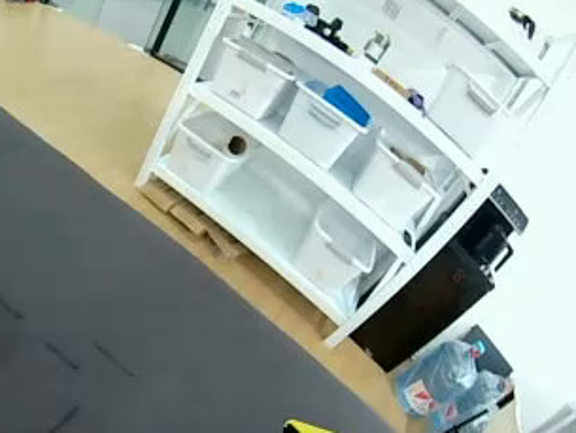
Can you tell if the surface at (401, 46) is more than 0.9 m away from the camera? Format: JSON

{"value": true}

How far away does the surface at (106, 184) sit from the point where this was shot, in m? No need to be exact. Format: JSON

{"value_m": 1.6}

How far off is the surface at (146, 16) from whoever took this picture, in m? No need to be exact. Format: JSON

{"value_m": 3.0}

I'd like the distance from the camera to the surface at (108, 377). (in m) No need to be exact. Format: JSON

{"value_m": 0.3}

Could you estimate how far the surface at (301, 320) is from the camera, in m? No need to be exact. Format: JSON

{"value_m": 1.7}

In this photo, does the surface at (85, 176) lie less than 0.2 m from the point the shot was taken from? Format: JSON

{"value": false}

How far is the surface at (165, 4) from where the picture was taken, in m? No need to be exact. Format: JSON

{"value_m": 2.9}

